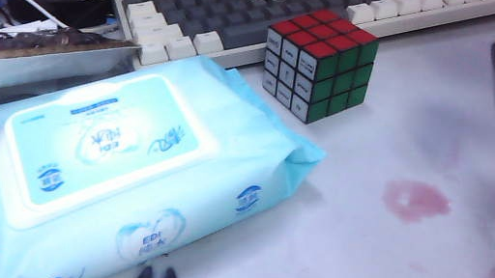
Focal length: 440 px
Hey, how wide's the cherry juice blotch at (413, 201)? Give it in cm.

4

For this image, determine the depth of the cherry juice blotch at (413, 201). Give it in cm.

26

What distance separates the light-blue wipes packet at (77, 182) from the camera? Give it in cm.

21

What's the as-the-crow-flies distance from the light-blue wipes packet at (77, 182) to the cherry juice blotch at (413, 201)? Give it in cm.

19

